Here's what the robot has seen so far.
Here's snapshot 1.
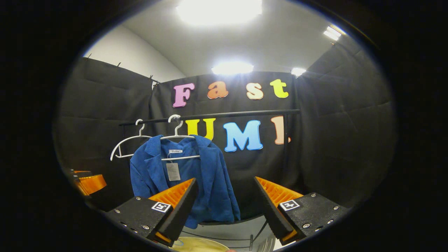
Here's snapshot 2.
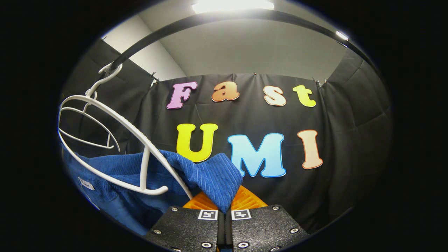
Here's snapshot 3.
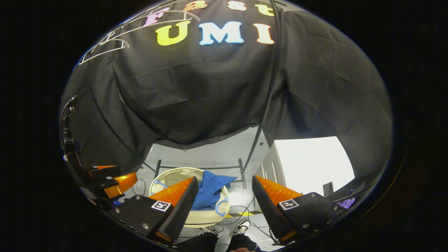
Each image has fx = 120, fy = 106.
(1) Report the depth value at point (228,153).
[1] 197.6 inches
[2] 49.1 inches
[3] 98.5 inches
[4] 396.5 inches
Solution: 2
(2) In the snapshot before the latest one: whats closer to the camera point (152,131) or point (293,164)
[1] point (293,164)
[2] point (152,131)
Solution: 1
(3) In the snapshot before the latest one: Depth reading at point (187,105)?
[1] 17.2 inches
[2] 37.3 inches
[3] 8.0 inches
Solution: 2
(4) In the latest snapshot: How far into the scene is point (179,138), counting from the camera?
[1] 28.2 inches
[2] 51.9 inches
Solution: 2
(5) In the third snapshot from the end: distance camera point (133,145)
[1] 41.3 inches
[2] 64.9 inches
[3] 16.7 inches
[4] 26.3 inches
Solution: 1
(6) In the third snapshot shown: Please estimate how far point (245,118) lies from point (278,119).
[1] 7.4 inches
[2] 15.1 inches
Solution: 2
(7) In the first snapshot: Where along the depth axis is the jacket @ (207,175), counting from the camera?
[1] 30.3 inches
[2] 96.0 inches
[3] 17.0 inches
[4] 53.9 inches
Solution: 3
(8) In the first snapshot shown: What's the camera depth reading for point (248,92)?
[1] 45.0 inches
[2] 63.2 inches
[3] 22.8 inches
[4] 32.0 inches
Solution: 1
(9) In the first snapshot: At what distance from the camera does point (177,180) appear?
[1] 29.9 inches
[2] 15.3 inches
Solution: 2
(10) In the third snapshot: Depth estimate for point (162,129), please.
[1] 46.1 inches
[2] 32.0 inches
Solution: 1
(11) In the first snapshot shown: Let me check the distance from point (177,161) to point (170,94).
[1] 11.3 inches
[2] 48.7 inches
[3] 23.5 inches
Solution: 2
